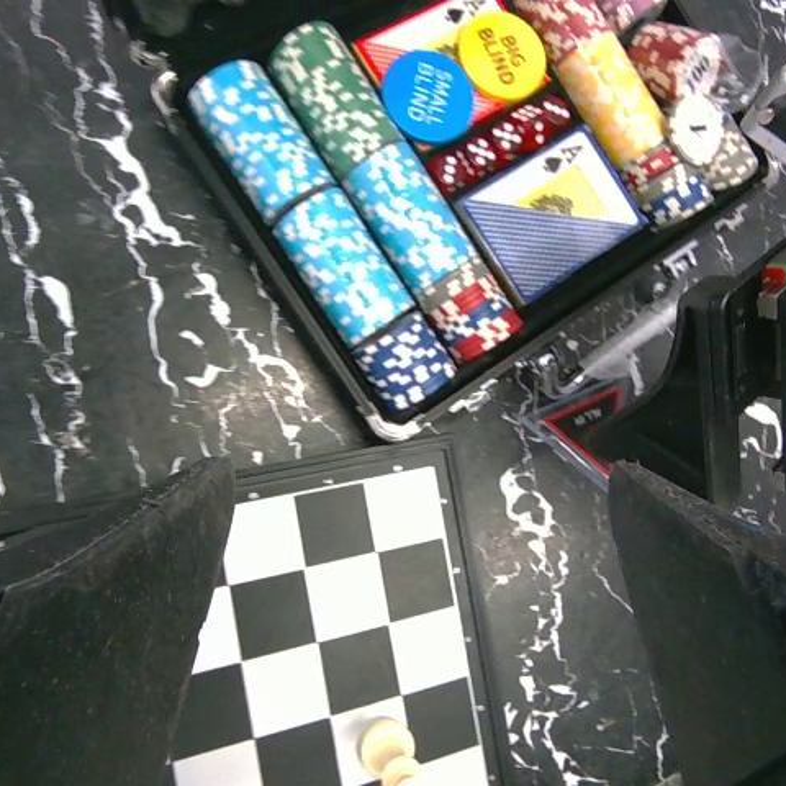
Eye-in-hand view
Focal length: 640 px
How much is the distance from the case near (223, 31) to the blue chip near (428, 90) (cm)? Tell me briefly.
The straight-line distance between the case near (223, 31) and the blue chip near (428, 90) is 10.3cm.
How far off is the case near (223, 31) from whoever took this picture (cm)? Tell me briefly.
Along the camera's viewing axis, the case near (223, 31) is 29.8cm out.
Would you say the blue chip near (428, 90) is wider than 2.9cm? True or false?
true
